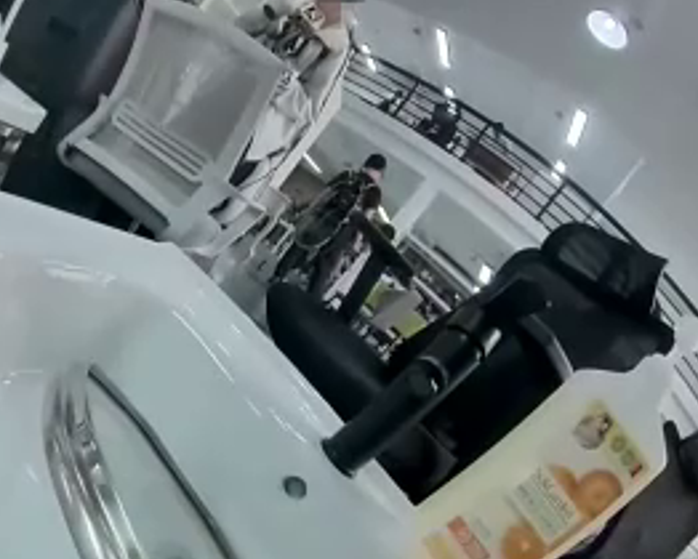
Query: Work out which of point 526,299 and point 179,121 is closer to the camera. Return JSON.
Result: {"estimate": "point 526,299"}
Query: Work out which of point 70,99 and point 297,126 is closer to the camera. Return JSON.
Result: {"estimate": "point 70,99"}
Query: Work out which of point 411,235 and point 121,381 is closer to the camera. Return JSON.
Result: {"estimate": "point 121,381"}
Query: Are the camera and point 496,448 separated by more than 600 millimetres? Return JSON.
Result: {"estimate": false}
